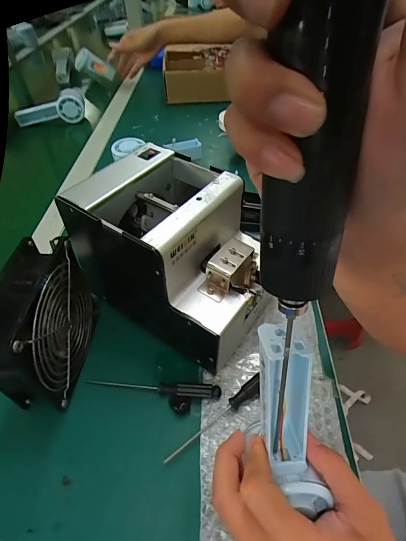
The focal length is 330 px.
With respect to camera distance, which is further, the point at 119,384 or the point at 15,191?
the point at 15,191

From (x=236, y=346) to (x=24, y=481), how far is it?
221mm

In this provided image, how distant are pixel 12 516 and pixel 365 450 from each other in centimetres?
95.8

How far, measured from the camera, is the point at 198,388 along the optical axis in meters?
0.310

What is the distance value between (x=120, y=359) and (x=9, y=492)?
136 mm

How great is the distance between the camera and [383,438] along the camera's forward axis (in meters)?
0.971

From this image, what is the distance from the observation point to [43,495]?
0.266m

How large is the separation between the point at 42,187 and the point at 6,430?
0.996m

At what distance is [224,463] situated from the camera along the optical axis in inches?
9.06

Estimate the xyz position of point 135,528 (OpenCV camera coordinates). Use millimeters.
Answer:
(-52, 198, 253)

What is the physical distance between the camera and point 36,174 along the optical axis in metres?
1.098

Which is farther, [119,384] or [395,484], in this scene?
[395,484]

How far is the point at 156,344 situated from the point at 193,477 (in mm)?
130

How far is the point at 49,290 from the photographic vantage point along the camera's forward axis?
0.278 meters

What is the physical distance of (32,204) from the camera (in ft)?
3.751

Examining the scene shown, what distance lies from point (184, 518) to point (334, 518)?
0.117 meters

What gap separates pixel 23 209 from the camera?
1142mm

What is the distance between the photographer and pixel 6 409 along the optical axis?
0.310 metres

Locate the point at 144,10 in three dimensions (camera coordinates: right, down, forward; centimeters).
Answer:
(-28.4, -125.7, 159.8)

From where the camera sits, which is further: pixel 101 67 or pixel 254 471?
pixel 101 67

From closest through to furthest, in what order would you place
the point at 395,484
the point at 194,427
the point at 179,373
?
1. the point at 194,427
2. the point at 179,373
3. the point at 395,484

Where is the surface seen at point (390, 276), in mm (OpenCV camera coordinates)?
(104, 4, 183)

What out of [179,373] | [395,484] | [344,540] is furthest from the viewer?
[395,484]
